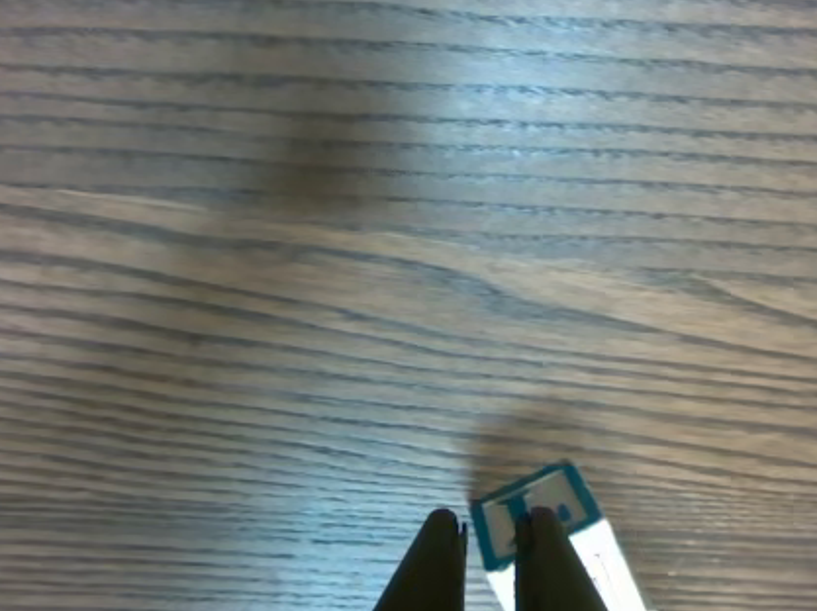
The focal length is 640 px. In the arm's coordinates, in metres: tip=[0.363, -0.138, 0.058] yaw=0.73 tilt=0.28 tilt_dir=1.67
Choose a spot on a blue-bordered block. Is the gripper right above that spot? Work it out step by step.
Blue-bordered block: pixel (551, 490)
Spot straight below the gripper: (434, 393)
Offset right in the picture ≈ 0.028 m
Offset up in the picture ≈ -0.024 m
Picture right, in the arm's axes = (cos(yaw), sin(yaw)) = (cos(0.73), sin(0.73)) = (0.745, 0.667)
Picture up, in the arm's axes = (-sin(yaw), cos(yaw)) = (-0.667, 0.745)
Move = offset right × picture right + offset up × picture up = 0.028 × (0.745, 0.667) + (-0.024) × (-0.667, 0.745) = (0.037, 0.001) m
New position = tip + move = (0.363, -0.138) + (0.037, 0.001) = (0.400, -0.137) m
Length of the move = √(0.037² + 0.001²) = 0.037 m
Lined up (within 0.02 m)? 0.037 ≥ 0.02, so no
